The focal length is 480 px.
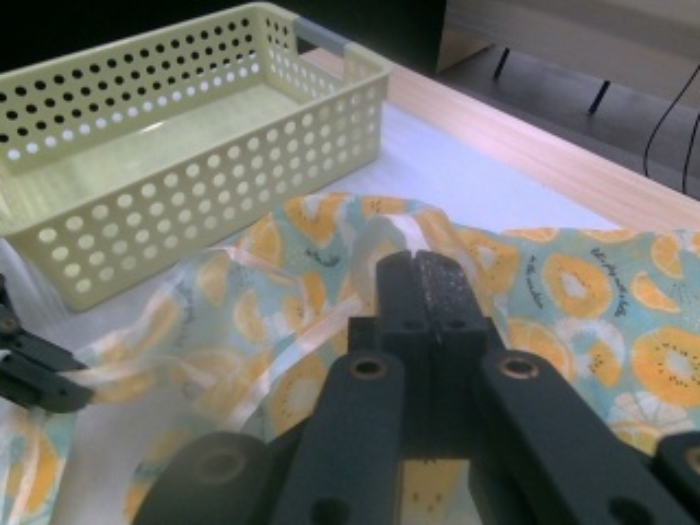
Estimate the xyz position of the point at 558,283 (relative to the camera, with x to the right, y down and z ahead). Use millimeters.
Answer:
(135, 13, 301)

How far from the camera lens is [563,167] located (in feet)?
1.403

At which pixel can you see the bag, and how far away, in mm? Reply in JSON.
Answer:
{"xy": [677, 318], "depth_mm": 276}

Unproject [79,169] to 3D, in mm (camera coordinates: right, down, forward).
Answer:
(-244, -84, 440)

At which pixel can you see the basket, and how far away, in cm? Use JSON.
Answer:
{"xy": [180, 165], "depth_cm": 29.9}

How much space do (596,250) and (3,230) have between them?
355mm

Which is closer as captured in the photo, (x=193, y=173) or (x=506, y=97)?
(x=193, y=173)

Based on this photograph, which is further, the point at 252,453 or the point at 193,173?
the point at 193,173

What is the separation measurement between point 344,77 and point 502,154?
0.538 ft

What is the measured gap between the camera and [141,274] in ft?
1.088

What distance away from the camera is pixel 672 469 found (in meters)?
0.050

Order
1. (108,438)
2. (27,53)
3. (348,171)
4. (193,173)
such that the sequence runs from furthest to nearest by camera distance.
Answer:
(27,53), (348,171), (193,173), (108,438)

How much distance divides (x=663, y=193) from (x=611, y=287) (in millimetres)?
164

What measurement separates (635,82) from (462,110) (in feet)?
3.559

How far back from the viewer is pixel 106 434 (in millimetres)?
253

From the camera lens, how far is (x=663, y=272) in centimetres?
29.8

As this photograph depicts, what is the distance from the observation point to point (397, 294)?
0.309 ft

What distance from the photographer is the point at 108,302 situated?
1.084 feet

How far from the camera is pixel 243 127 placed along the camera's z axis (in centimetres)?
47.0
